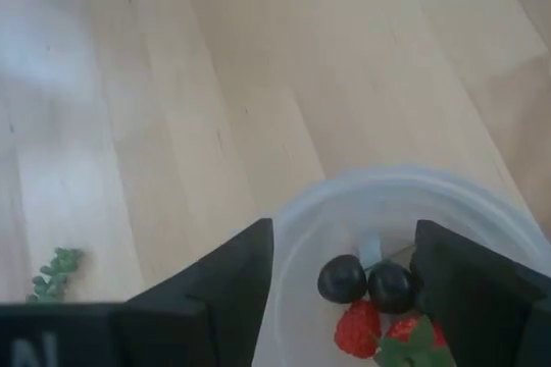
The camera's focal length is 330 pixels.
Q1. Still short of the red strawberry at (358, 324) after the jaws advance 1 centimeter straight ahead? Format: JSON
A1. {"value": true}

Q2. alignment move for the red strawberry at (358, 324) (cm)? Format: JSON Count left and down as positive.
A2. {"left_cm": -0.8, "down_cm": 6.5}

